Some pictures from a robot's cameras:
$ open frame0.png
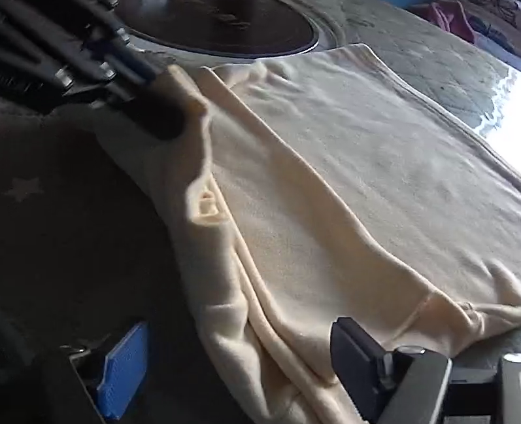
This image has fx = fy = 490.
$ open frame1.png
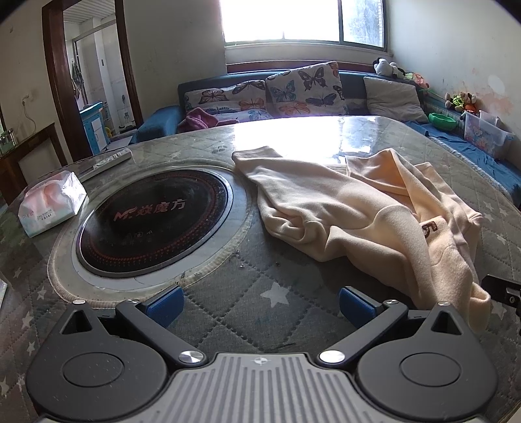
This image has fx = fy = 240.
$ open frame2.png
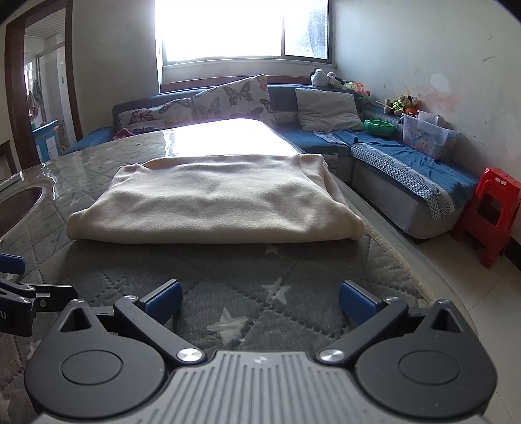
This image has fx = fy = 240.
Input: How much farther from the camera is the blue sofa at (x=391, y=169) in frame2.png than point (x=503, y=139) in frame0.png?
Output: 82.4 cm
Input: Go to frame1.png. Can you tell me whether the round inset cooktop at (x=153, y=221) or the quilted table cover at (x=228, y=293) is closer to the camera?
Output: the quilted table cover
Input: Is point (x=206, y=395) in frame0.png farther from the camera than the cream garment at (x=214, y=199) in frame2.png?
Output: no
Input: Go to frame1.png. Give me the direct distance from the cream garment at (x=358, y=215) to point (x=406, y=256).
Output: ~7.4 cm
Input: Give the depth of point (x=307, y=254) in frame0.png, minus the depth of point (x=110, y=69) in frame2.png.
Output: -117.4 cm
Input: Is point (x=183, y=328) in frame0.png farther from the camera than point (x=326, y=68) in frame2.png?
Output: no
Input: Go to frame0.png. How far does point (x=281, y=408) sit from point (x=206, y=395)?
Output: ~3.4 cm
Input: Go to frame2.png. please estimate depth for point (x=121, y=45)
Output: ~132.6 cm
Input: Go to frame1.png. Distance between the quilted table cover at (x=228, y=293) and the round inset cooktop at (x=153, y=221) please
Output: ~15.8 cm
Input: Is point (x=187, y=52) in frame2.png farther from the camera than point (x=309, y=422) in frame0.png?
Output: yes
